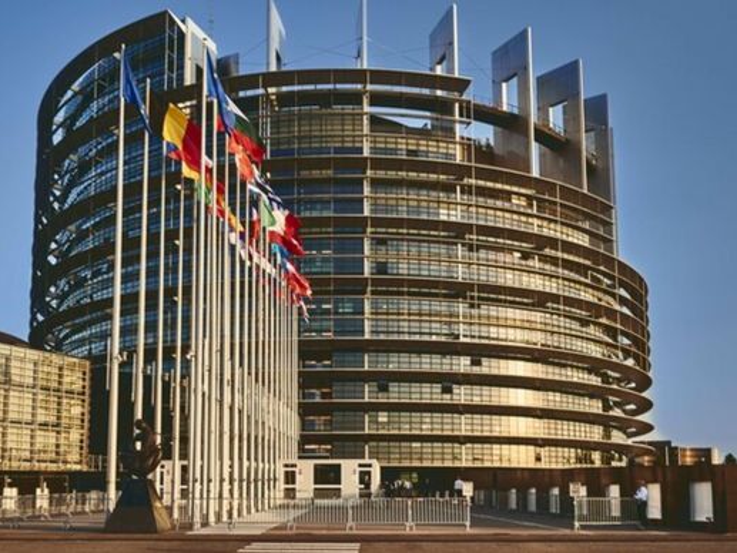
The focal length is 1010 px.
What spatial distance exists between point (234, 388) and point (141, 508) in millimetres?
13741

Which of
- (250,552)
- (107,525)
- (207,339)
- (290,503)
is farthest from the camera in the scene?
(290,503)

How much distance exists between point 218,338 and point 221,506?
11010mm

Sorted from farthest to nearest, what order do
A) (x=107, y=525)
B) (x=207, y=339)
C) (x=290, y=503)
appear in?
(x=290, y=503)
(x=207, y=339)
(x=107, y=525)

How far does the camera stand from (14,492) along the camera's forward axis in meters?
61.3

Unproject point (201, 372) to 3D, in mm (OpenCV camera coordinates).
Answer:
(-7508, 4330, 45486)

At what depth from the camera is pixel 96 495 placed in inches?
2026

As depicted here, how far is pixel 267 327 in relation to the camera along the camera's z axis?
67.5m

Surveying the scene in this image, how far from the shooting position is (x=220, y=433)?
49.7 m

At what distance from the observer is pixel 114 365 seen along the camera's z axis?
41.6 metres

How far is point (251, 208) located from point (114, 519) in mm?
27965

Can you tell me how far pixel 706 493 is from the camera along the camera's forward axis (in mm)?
40633

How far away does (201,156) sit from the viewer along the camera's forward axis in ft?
148

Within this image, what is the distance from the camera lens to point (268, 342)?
7217 cm

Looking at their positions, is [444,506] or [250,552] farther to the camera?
[444,506]

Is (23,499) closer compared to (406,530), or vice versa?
(406,530)

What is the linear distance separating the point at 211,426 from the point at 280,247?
23.2m

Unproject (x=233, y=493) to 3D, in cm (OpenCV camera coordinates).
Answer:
(-676, 1084, 5039)

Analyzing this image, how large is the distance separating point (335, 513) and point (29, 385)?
3683 cm

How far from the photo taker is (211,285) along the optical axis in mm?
47047

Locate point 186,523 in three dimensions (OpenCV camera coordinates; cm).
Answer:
(-814, 1103, 4508)

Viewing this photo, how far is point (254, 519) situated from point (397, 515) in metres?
7.38

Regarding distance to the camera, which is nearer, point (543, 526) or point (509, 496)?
point (543, 526)
